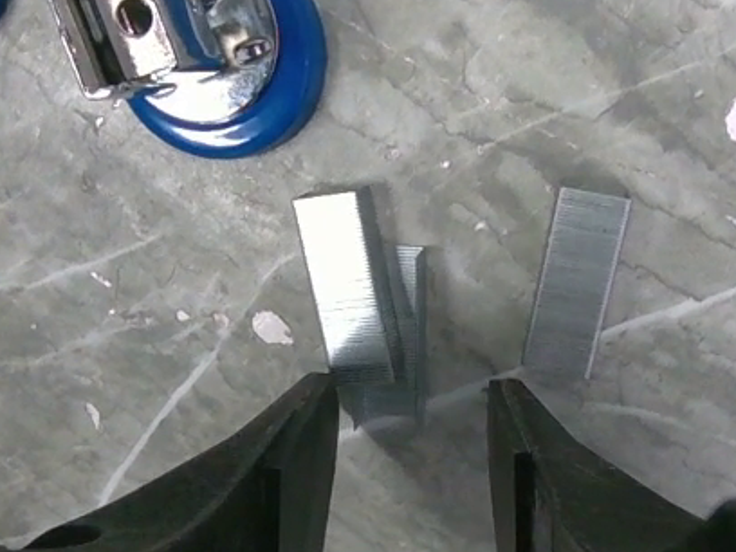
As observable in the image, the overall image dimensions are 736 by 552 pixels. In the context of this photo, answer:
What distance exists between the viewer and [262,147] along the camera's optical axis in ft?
0.463

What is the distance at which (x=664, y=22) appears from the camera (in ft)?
0.411

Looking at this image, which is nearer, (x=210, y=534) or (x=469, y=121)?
(x=210, y=534)

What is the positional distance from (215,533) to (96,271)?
0.097 metres

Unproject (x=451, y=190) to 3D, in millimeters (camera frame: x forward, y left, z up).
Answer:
(141, -15, 15)

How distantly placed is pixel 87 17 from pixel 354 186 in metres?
0.051

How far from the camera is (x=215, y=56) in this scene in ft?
0.401

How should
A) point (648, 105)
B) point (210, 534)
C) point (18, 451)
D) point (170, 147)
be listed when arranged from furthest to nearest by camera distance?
1. point (18, 451)
2. point (170, 147)
3. point (648, 105)
4. point (210, 534)

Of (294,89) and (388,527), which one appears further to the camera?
(388,527)

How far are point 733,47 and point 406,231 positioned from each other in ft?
0.210

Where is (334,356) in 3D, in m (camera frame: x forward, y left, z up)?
(0.155, 0.006, -0.016)

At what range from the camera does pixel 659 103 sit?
0.129 meters

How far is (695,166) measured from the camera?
0.130 meters

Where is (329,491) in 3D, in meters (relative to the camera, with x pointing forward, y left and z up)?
(0.145, 0.007, -0.040)

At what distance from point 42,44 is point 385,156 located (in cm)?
6.7

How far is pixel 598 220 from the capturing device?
0.420ft

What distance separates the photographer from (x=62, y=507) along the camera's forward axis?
18.2 centimetres

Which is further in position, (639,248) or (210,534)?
(639,248)

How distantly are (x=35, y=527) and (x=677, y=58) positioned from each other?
16.9 centimetres

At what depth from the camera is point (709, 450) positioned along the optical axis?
144mm

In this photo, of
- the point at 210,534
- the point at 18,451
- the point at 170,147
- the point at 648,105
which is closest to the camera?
the point at 210,534

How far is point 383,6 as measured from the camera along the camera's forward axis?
0.442 feet
